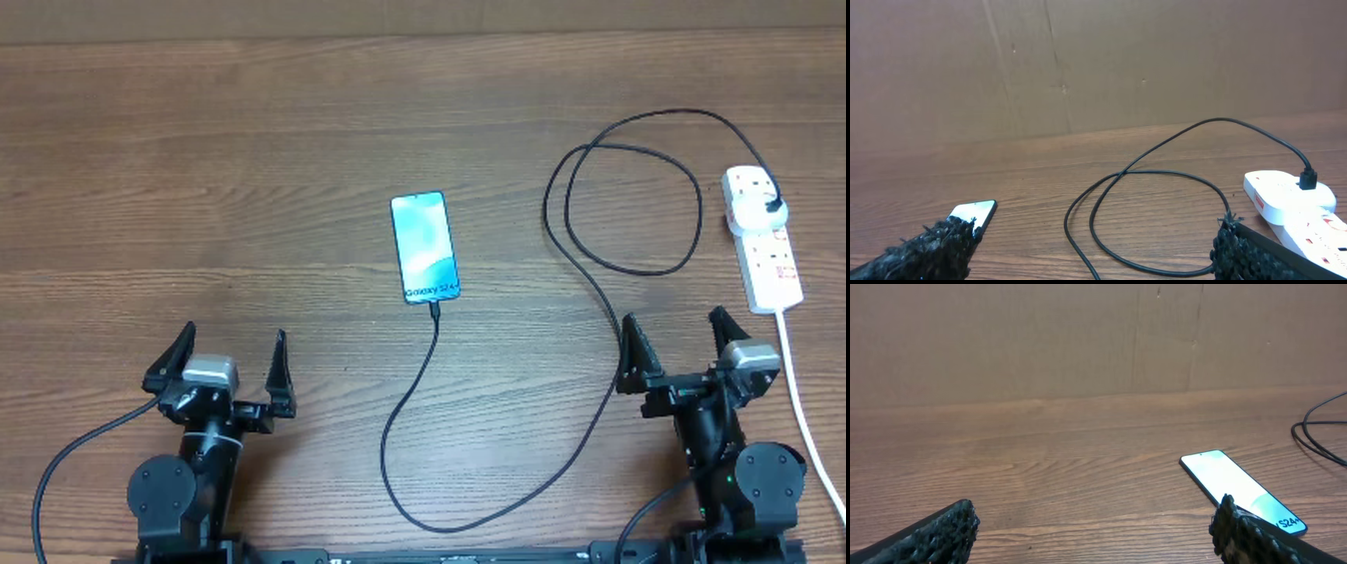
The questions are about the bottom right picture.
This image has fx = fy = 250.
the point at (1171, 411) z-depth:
21.6 in
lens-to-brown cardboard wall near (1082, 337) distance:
22.3 in
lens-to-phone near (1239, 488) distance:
13.0 in
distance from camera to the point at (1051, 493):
13.3 in
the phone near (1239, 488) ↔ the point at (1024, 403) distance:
18.4 in
